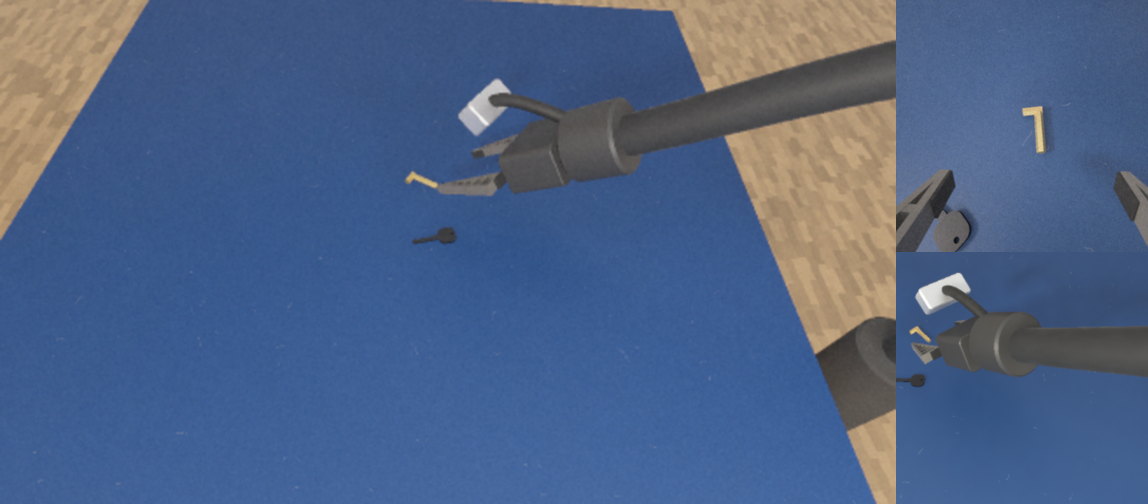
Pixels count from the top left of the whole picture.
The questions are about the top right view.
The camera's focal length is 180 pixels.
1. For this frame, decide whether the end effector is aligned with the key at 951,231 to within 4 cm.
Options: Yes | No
No
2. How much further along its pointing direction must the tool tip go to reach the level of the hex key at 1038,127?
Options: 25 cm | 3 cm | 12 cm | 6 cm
6 cm
